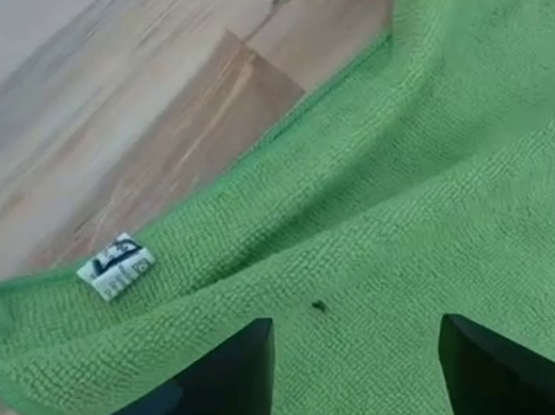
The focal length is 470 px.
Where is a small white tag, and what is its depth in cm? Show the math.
Pixel: (124, 259)
Edges: (93, 286), (140, 246)
Span in pixels = sqrt((140 - 93)^2 + (286 - 246)^2) = 62 px
Real span: about 1.9 cm
Depth = focal length * real span / span in pixels = 470 * 1.9 / 62 = 14.4 cm
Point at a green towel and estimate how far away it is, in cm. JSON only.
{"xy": [516, 179], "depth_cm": 18.1}
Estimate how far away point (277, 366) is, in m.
0.156
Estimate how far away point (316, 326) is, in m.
0.161
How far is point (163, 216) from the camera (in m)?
0.166
